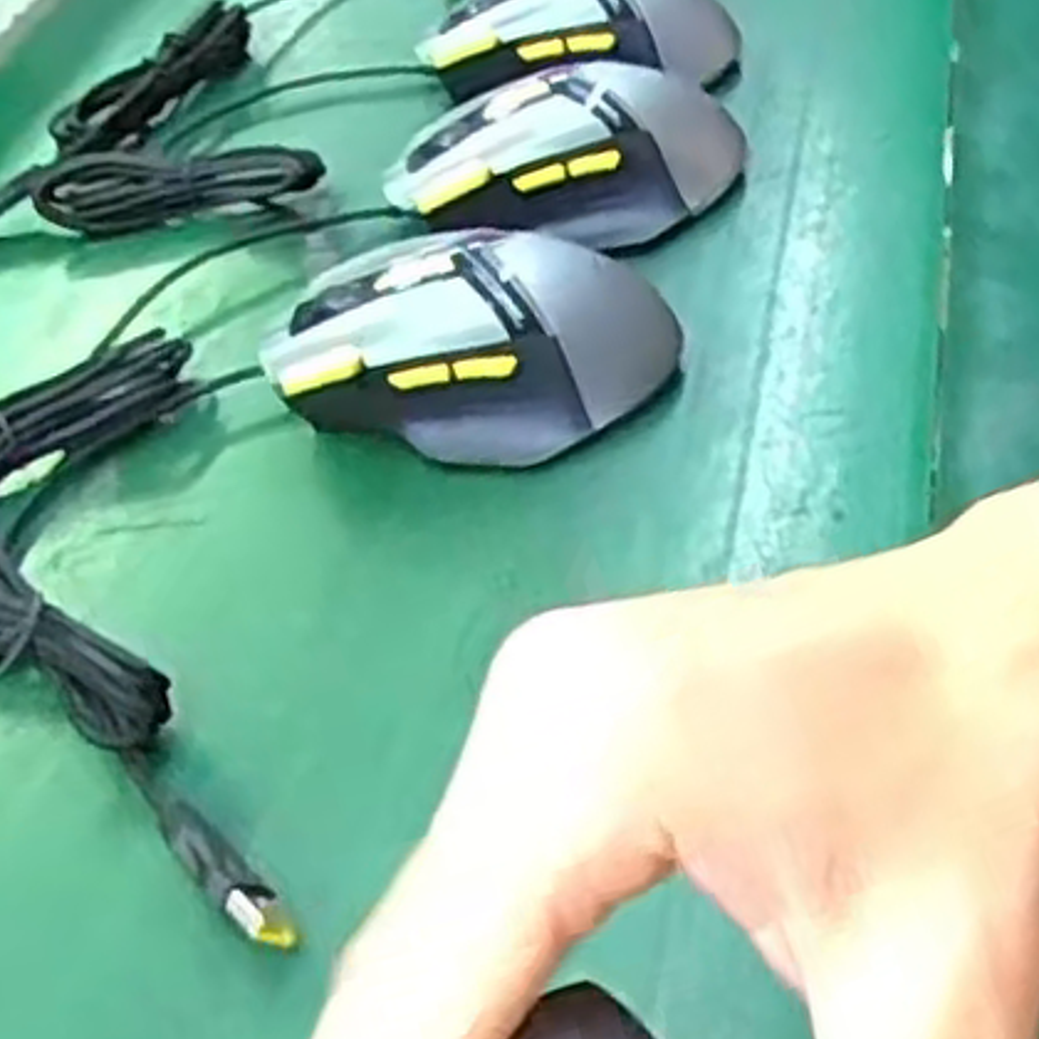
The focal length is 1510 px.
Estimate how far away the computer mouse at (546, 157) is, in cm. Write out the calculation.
Edge pixels: (418, 133), (743, 177)
True span ≈ 11.2 cm
Span in pixels = √((743 - 418)² + (177 - 133)²) = 328 px
Depth = focal length · true span / span in pixels = 1510 · 11.2 / 328 = 51.6 cm
